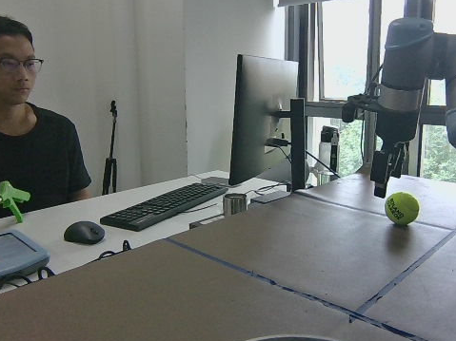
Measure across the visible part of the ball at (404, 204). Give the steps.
Actual span ≈ 6.5 cm
Edges: (390, 219), (413, 196)
Apparent span = √((413 - 390)² + (219 - 196)²) = 33 px
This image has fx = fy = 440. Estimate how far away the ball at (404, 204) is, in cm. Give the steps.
Depth = focal length × actual span / apparent span = 440 × 6.5 / 33 = 86.7 cm
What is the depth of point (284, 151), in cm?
136.1
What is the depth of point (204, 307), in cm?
58.4
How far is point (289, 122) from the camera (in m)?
1.384
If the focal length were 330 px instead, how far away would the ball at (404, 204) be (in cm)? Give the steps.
Depth = focal length × actual span / apparent span = 330 × 6.5 / 33 = 65.0 cm
